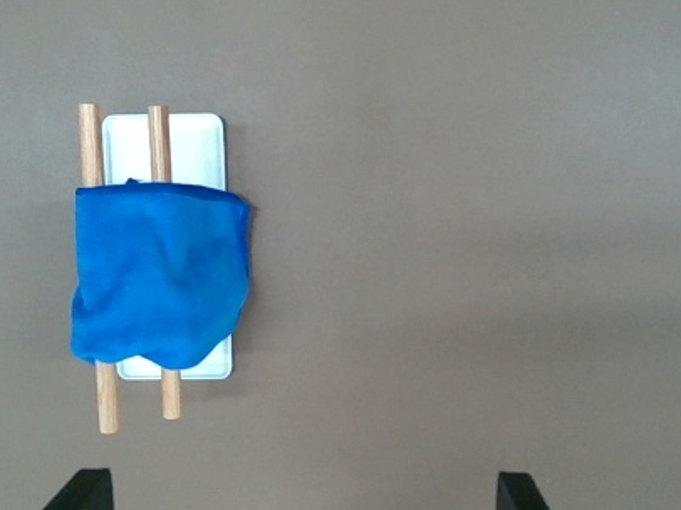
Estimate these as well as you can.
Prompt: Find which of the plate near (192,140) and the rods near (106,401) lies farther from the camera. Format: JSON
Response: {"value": "plate"}

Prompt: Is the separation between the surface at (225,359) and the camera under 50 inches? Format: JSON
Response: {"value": true}

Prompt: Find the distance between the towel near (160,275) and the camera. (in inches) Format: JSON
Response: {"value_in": 18.6}

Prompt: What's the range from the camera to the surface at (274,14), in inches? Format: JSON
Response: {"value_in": 22.6}

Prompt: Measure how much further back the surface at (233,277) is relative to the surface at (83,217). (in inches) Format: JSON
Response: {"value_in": 3.7}

